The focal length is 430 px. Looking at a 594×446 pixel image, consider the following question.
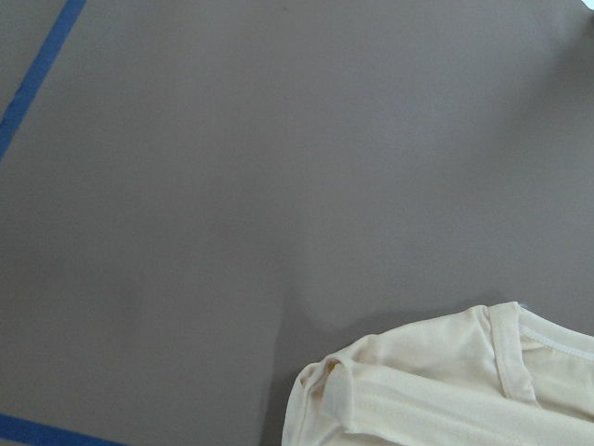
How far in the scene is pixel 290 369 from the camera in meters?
0.23

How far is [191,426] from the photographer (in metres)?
0.21

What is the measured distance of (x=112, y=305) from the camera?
0.22m

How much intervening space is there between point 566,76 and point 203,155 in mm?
289

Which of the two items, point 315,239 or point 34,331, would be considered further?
point 315,239

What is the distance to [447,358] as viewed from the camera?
0.834 feet

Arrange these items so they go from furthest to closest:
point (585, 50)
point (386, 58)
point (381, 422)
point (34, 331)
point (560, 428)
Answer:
1. point (585, 50)
2. point (386, 58)
3. point (560, 428)
4. point (381, 422)
5. point (34, 331)

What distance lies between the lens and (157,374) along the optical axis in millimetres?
218

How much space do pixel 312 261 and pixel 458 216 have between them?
10.4 cm

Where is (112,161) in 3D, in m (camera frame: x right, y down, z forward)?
(-0.103, -0.034, 0.243)

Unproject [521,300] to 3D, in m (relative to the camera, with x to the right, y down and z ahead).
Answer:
(0.144, 0.050, 0.278)

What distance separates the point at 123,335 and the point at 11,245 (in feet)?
0.24

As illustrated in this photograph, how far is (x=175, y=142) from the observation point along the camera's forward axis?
0.833ft

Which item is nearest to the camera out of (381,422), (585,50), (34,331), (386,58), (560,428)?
(34,331)

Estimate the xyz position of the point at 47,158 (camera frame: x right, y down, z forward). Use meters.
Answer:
(-0.136, -0.035, 0.235)

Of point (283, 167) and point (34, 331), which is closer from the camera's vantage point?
point (34, 331)

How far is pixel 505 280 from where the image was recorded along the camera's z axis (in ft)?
0.92

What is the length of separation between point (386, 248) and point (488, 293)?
0.237ft

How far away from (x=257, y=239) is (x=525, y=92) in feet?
0.77

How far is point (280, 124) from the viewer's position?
0.894ft

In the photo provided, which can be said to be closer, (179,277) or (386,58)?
(179,277)

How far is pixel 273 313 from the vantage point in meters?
0.24

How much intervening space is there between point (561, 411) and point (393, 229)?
150 mm
